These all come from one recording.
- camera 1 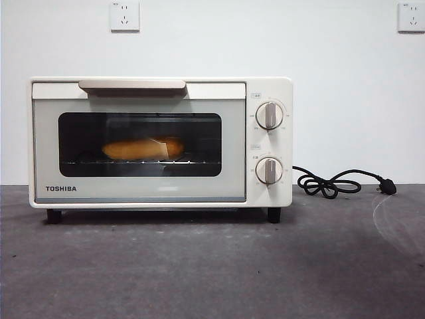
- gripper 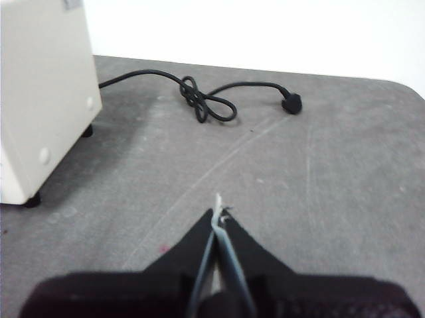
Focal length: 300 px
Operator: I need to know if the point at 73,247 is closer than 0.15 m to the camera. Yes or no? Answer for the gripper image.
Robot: No
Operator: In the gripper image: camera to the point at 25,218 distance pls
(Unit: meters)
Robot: ~0.313 m
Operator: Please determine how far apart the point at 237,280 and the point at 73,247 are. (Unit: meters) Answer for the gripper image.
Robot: ~0.258 m
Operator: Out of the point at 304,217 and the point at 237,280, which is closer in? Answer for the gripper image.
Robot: The point at 237,280
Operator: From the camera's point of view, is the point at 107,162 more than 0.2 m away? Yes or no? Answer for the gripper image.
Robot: Yes
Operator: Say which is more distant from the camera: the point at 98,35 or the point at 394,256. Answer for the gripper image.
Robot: The point at 98,35
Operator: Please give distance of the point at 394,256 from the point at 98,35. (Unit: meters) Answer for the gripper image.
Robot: ~0.724 m
